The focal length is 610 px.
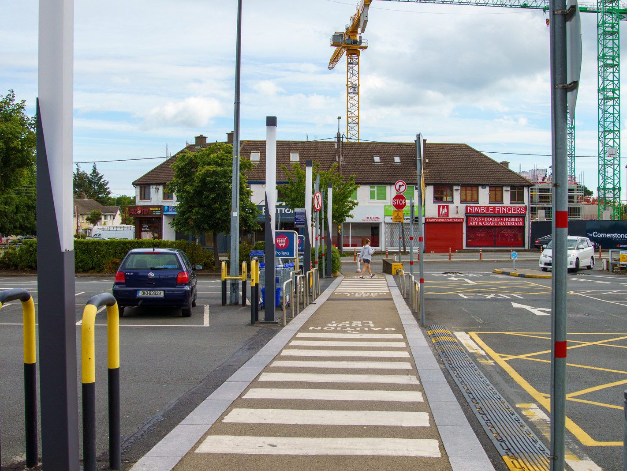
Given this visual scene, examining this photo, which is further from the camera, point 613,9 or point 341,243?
point 613,9

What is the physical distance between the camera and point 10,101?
95.1ft

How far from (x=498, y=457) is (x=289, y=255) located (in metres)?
11.1

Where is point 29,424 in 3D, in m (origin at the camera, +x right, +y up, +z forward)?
(-1.96, -1.30, 4.21)

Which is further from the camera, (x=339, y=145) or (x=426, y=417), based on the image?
(x=339, y=145)

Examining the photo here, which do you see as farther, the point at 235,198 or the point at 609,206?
the point at 609,206

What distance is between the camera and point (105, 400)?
6.24 meters

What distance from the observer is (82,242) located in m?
29.0

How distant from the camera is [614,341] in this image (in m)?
10.3

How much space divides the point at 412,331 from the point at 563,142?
752 cm

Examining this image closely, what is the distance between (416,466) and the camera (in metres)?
4.41

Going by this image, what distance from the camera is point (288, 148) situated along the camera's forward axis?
53875 mm

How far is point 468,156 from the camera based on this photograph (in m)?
55.5

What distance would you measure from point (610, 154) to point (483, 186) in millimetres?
17220

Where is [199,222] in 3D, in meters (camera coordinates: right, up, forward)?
(-5.66, 0.63, 30.14)

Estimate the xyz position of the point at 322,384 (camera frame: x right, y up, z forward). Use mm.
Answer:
(98, -1697, 6938)

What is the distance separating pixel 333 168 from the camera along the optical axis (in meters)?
39.1

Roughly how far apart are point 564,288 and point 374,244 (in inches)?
1917

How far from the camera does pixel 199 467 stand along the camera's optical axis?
14.4 ft

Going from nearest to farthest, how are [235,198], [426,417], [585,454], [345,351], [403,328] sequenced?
[585,454] → [426,417] → [345,351] → [403,328] → [235,198]

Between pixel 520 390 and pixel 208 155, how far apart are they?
2560 cm

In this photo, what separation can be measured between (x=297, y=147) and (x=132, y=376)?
156 feet

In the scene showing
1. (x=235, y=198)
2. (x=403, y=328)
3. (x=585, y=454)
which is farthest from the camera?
(x=235, y=198)
